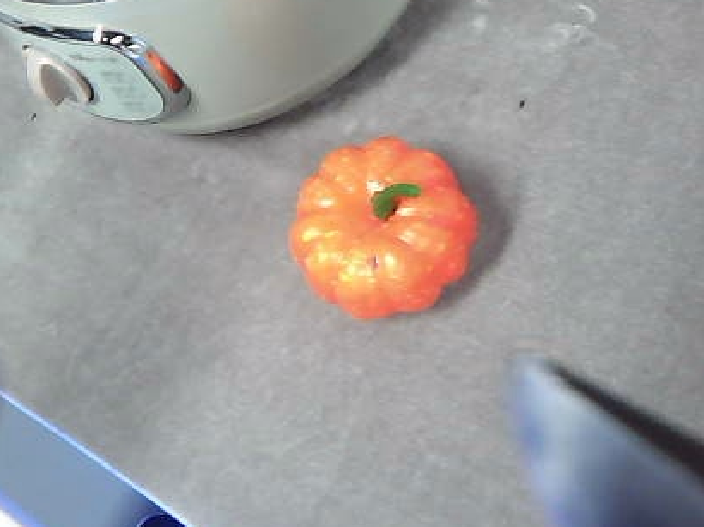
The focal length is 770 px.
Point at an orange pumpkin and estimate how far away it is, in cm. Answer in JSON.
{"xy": [385, 229], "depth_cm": 33.1}
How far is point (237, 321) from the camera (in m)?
0.395
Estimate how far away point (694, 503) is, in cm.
8.8
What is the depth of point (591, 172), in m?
0.360
